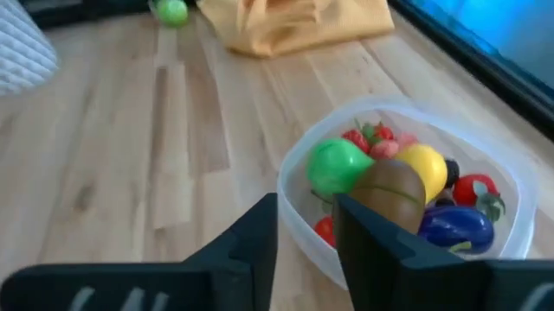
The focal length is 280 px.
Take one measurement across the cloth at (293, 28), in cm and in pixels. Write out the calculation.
Real span ~ 29.0 cm
Edges: (215, 28), (393, 28)
Span in the image = 393 - 215 = 178 px
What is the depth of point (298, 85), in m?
0.38
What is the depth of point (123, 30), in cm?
53.2
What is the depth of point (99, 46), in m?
0.50
